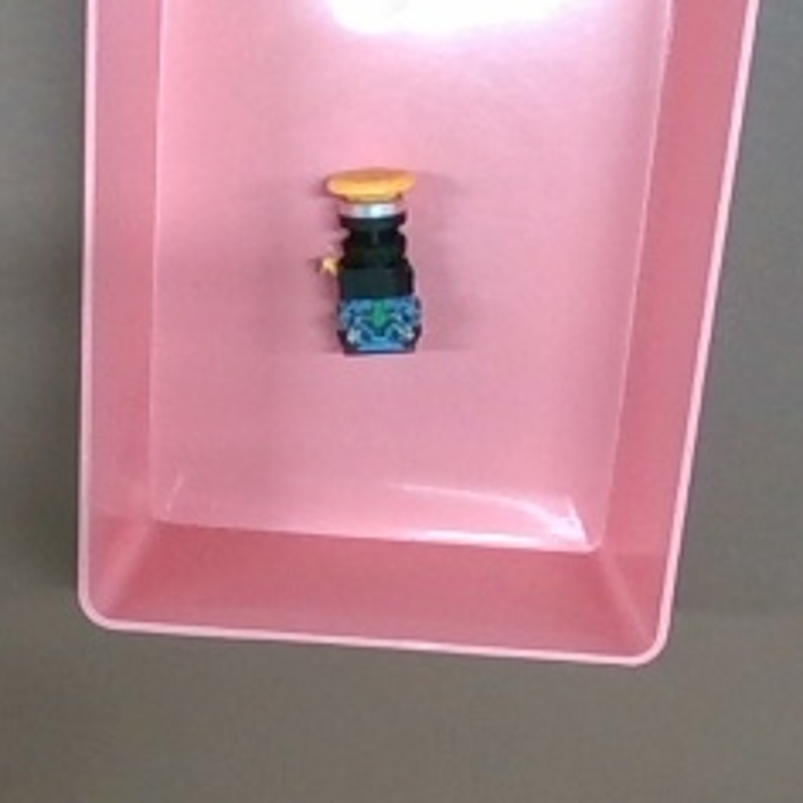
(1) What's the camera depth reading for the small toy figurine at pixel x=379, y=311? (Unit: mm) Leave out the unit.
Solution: 570
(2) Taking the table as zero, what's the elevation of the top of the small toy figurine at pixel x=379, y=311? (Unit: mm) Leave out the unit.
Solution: 38
